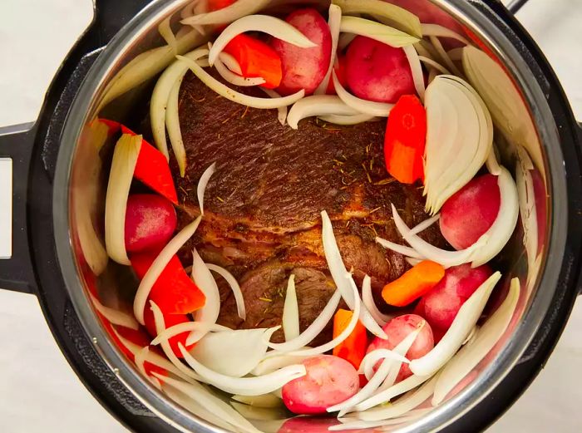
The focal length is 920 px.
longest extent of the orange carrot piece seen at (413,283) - 3.3 cm
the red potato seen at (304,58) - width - 3.0 cm
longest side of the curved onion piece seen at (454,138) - 6.5 cm
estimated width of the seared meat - 12.7 cm
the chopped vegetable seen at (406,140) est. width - 2.0 cm
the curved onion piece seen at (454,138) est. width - 3.2 cm
